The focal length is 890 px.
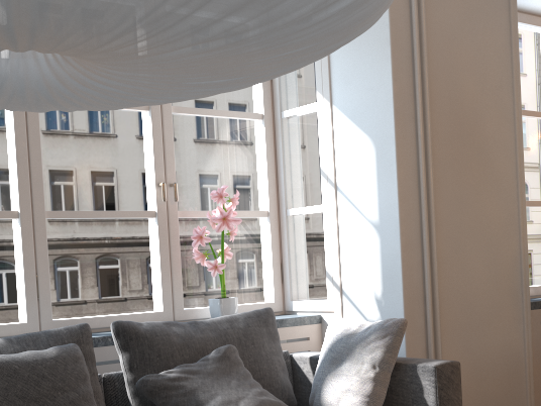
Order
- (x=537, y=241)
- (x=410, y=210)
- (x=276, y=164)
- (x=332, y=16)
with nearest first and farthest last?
(x=332, y=16) → (x=410, y=210) → (x=276, y=164) → (x=537, y=241)

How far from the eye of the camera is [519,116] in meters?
4.78

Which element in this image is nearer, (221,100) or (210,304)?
(210,304)

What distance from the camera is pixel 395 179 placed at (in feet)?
13.9

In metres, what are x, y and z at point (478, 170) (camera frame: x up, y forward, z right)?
(0.17, 4.57, 1.07)

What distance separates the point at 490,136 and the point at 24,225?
92.4 inches

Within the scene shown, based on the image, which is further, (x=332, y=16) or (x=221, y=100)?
(x=221, y=100)

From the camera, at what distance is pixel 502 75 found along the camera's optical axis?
15.5 ft

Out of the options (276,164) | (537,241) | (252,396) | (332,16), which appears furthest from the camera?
(537,241)

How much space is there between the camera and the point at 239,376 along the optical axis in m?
3.71

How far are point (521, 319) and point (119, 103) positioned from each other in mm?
3245

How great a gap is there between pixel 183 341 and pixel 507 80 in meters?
2.26

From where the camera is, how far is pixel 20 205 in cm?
414

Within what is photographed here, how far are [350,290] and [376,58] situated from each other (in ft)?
3.76

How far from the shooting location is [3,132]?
53.1 meters

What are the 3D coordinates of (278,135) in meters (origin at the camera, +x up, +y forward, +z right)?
(0.36, 4.99, 0.04)

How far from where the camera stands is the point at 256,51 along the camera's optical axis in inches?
66.0

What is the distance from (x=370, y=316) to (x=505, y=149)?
3.86ft

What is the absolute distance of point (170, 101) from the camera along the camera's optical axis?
209cm

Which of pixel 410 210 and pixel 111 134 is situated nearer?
pixel 410 210

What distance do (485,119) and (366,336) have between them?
1551 millimetres

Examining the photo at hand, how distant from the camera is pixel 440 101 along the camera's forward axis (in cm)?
444

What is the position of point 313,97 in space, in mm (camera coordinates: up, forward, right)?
(6065, 52654, 2523)
